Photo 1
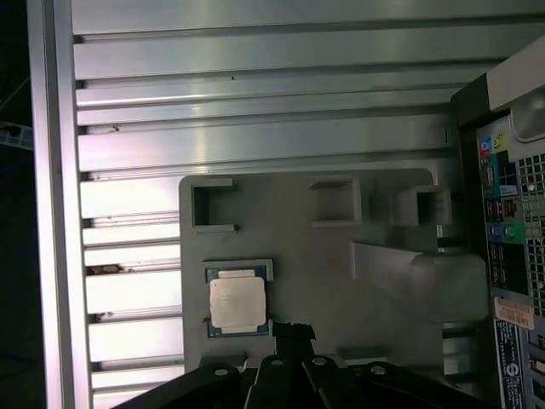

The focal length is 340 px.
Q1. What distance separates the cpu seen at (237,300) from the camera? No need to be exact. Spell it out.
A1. Two hundred sixty-three millimetres

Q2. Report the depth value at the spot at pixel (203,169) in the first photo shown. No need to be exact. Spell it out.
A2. Two hundred eighty-eight millimetres

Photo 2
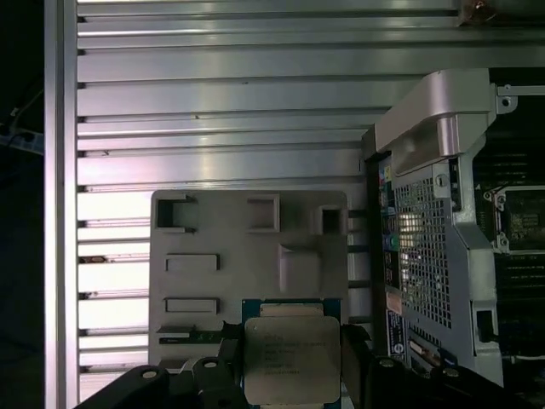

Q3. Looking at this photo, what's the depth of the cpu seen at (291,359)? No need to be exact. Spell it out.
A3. One hundred forty-nine millimetres

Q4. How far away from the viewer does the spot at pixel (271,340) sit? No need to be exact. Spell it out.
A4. One hundred fifty millimetres

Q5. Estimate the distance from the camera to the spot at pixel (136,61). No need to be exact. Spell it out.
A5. Three hundred eighty-six millimetres

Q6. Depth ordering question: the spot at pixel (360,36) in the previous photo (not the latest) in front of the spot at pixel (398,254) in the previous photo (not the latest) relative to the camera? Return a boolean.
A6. False

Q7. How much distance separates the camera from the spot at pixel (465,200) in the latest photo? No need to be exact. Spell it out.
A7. Two hundred thirty-one millimetres

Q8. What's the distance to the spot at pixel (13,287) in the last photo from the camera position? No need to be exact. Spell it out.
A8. One thousand one hundred sixty-seven millimetres

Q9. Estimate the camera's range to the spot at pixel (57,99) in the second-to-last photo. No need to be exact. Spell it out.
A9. Two hundred eighty-six millimetres

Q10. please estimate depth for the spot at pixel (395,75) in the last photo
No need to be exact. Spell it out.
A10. Three hundred ninety-two millimetres

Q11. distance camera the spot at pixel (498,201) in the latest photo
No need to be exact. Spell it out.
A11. Three hundred sixty-six millimetres

